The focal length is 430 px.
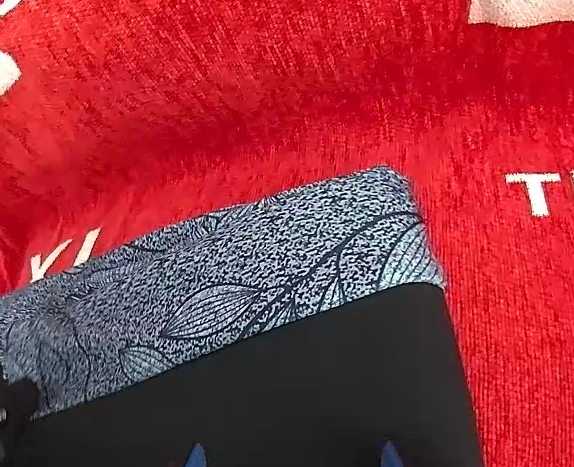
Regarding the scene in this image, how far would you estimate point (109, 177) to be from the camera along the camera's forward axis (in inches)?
9.97

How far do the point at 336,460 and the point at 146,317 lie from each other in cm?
10.3

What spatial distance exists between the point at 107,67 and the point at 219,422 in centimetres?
16.4

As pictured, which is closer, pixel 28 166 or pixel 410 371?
pixel 410 371

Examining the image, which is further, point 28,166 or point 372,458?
point 28,166

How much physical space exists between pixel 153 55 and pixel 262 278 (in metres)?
0.111

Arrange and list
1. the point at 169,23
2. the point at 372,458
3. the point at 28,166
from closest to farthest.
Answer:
the point at 372,458 → the point at 169,23 → the point at 28,166

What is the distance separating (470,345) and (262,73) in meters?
0.145

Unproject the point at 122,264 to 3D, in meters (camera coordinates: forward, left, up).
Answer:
(0.200, 0.080, -0.012)

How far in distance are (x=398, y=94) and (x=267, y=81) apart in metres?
0.062

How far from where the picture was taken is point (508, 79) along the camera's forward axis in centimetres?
17.8

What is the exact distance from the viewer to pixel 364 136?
0.214 metres

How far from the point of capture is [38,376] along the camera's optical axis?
0.186 m

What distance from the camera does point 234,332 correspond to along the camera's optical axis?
160 mm

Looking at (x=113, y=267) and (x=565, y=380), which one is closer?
(x=565, y=380)

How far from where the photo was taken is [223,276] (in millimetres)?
172

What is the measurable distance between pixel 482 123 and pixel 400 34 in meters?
0.066

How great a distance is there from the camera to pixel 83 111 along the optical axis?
201 millimetres

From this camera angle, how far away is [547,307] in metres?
0.143

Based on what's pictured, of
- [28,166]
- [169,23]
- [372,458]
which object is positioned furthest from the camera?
[28,166]

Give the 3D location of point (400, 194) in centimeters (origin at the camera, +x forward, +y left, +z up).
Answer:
(16.9, -4.5, 1.7)

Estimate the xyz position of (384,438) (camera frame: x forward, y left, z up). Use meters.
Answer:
(0.119, -0.031, -0.063)

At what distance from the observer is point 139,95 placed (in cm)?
19.5
